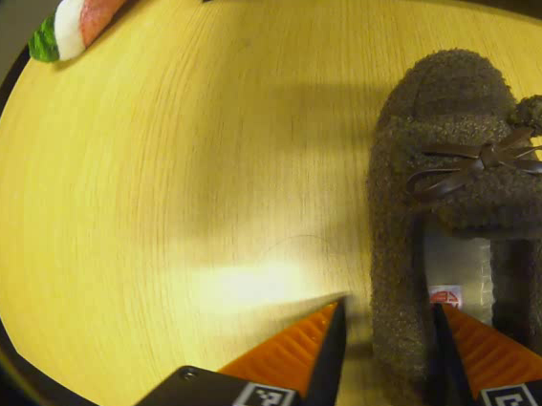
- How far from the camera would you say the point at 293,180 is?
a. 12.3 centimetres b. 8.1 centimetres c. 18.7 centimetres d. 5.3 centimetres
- c
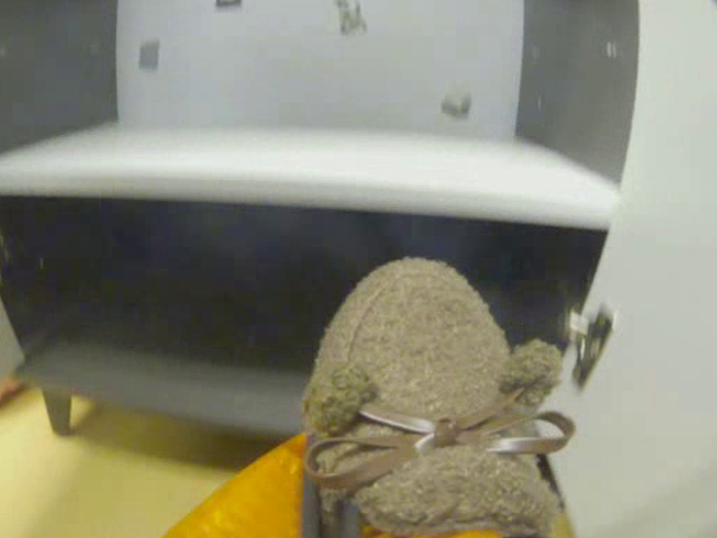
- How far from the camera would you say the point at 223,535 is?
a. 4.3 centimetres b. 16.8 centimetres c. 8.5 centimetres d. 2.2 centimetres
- c
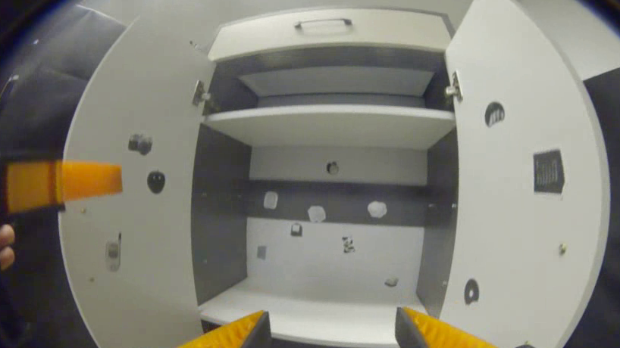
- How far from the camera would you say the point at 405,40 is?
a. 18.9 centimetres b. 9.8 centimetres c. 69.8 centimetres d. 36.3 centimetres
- d
